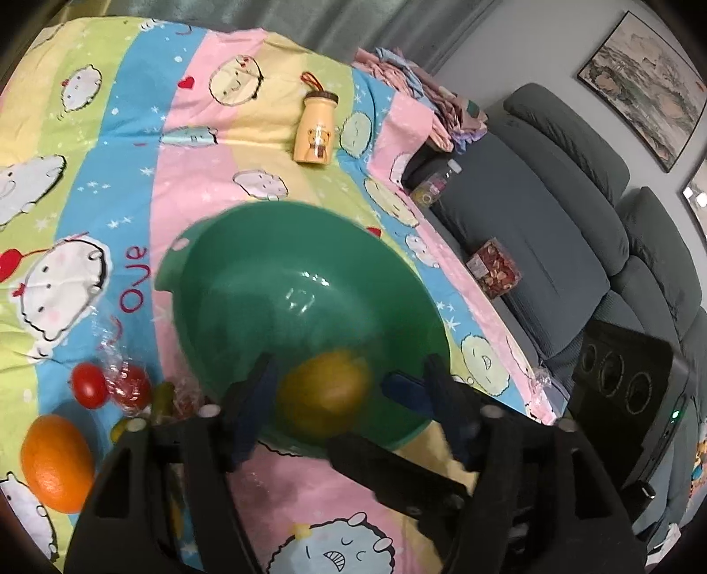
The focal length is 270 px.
Give me the depth of point x=530, y=268.
Options: 60 centimetres | 33 centimetres
Answer: 60 centimetres
Give me the depth of point x=219, y=183.
Options: 49 centimetres | 30 centimetres | 81 centimetres
Answer: 30 centimetres
Give me the depth of point x=511, y=304.
Options: 64 centimetres | 36 centimetres
Answer: 64 centimetres
Give me the depth of point x=171, y=330.
Options: 34 centimetres | 18 centimetres
Answer: 18 centimetres
Give me the depth of point x=139, y=230.
Options: 5 centimetres | 12 centimetres | 8 centimetres | 20 centimetres
Answer: 20 centimetres
Give me the depth of point x=417, y=230.
Options: 57 centimetres | 21 centimetres | 13 centimetres | 35 centimetres
Answer: 57 centimetres
Check whether the distance from the camera to point x=557, y=410 is below 100 centimetres.
Options: Yes | No
Answer: Yes
Between point x=557, y=410 and point x=511, y=304, how far is it?
Options: 22 centimetres | 32 centimetres
Answer: 32 centimetres
